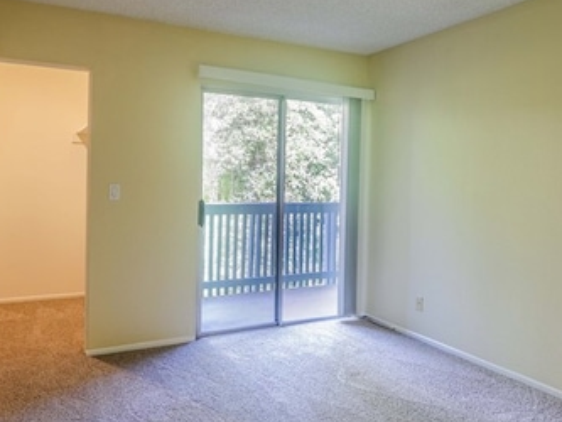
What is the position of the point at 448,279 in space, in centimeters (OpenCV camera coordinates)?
(122, 49, 361)

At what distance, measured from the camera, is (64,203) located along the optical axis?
16.8 feet

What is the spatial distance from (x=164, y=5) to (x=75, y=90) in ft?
7.28

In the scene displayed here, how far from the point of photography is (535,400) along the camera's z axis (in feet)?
9.34

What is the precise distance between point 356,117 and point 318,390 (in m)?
2.41

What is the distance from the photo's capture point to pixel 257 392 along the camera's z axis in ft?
9.85

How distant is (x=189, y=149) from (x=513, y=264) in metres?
2.41

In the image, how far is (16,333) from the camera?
160 inches

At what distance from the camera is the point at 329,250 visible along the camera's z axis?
4.54m

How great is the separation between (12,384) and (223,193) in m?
1.87

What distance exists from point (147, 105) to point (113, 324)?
1.58 metres

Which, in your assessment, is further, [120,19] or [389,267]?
[389,267]

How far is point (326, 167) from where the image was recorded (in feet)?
14.5

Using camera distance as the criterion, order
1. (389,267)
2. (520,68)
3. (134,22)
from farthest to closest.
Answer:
(389,267) → (134,22) → (520,68)

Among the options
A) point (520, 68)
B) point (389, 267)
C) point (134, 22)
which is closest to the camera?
point (520, 68)

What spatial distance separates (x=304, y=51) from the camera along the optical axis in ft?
13.6

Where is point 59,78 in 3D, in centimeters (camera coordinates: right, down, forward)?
(-217, -132, 496)

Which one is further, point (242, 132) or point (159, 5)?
point (242, 132)

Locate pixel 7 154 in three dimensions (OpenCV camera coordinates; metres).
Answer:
(-2.59, -0.55, 4.88)

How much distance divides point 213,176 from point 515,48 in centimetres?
237

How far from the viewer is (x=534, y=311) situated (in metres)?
3.00

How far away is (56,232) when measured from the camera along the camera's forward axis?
513 cm

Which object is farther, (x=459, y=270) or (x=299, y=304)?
(x=299, y=304)
